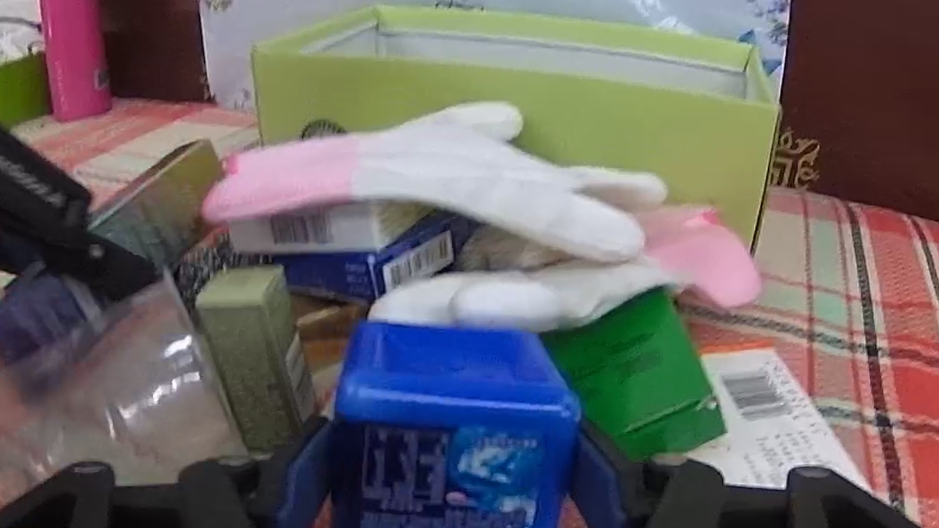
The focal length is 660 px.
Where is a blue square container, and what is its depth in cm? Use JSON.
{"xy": [456, 425], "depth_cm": 11.2}
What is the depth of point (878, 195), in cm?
39.3
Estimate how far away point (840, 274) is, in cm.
30.8
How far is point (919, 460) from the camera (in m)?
0.199
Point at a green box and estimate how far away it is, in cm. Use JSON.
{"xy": [684, 108], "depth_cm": 27.3}
